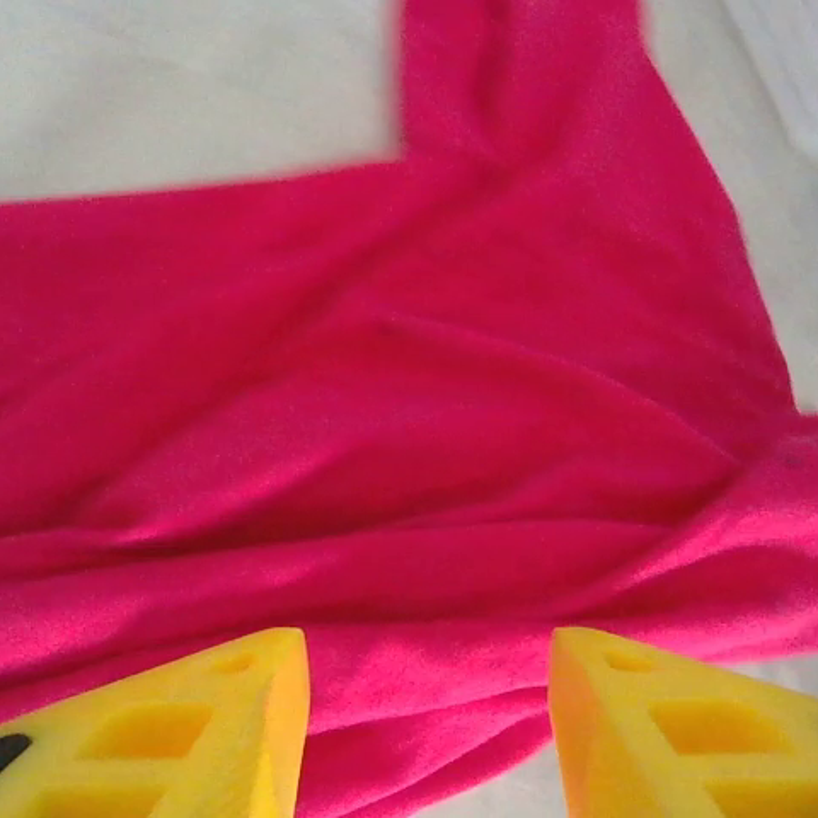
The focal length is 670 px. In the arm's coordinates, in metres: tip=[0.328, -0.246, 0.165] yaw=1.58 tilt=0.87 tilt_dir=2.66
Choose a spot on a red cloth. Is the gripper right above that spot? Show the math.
Red cloth: pixel (442, 404)
Spot straight below the gripper: (229, 635)
Offset right in the picture ≈ 0.073 m
Offset up in the picture ≈ 0.079 m
Picture right, in the arm's axes = (cos(yaw), sin(yaw)) = (cos(1.58), sin(1.58)) = (-0.009, 1.000)
Picture up, in the arm's axes = (-sin(yaw), cos(yaw)) = (-1.000, -0.009)
Move = offset right · picture right + offset up · picture up = 0.073 · (-0.009, 1.000) + 0.079 · (-1.000, -0.009) = (-0.080, 0.072) m
Target = tip + move = (0.328, -0.246) + (-0.080, 0.072) = (0.248, -0.174) m
Length of the move = √((-0.080)² + 0.072²) = 0.108 m
Lined up (within 0.02 m)? 0.108 ≥ 0.02, so no
